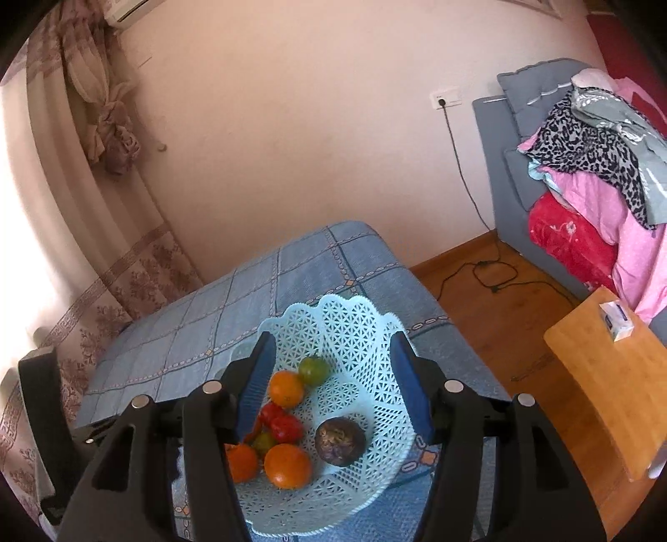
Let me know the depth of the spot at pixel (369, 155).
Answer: 110.8 cm, roughly.
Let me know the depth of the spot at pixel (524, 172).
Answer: 91.9 cm, roughly.
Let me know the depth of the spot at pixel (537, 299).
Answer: 93.9 cm, roughly.
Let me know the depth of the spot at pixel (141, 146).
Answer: 90.2 cm, roughly.
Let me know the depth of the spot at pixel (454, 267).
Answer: 138.1 cm, roughly.
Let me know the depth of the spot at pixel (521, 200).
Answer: 101.3 cm, roughly.
